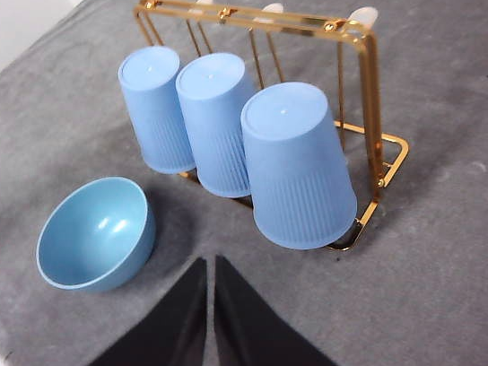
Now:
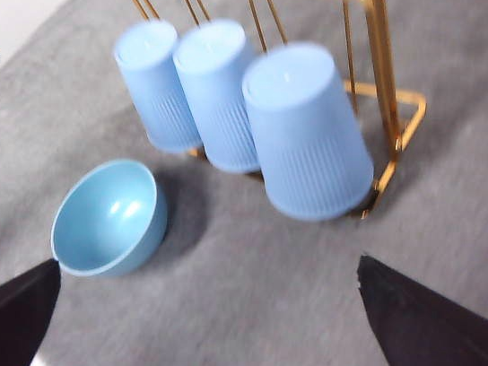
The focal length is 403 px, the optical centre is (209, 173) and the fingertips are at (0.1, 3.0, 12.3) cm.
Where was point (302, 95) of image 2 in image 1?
[296, 129]
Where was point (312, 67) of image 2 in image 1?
[307, 104]
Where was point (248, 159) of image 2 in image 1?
[239, 185]
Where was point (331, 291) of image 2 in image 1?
[310, 323]
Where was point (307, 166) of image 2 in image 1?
[295, 197]
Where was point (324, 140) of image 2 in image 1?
[313, 173]
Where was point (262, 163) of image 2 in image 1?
[253, 191]
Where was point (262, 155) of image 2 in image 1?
[253, 183]
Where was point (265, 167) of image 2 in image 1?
[255, 194]
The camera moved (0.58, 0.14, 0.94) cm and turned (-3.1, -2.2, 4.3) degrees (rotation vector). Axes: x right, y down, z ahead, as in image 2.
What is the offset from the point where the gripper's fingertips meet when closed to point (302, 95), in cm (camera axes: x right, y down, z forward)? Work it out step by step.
Match in image 1: (296, 129)
Lens distortion: small
With the camera's turn undone = (296, 129) rotated by (3.1, 2.2, -4.3) degrees = (309, 99)
Parallax in x = 309 - 302 = 7 px, too small to triangulate
Depth by eye ≈ 23.0 cm
Right of the camera = (x - centre x) × depth / focal length = (302 - 209) × 23.0 / 403 = 5.3 cm
Down from the camera = (y - centre y) × depth / focal length = (95 - 173) × 23.0 / 403 = -4.5 cm
Offset = (right, down, depth) - fingertips = (5.3, -4.5, 23.0) - (0.1, 3.0, 12.3) = (5.2, -7.5, 10.7) cm
Between the fingers? no
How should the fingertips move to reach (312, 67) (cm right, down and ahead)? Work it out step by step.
Match in image 1: (307, 104)
Lens distortion: small
With the camera's turn undone = (307, 104) rotated by (3.1, 2.2, -4.3) degrees = (318, 73)
Parallax in x = 318 - 312 = 6 px, too small to triangulate
Depth by eye ≈ 23.9 cm
Right of the camera = (x - centre x) × depth / focal length = (312 - 209) × 23.9 / 403 = 6.1 cm
Down from the camera = (y - centre y) × depth / focal length = (67 - 173) × 23.9 / 403 = -6.3 cm
Offset = (right, down, depth) - fingertips = (6.1, -6.3, 23.9) - (0.1, 3.0, 12.3) = (6.0, -9.3, 11.6) cm
Between the fingers? no
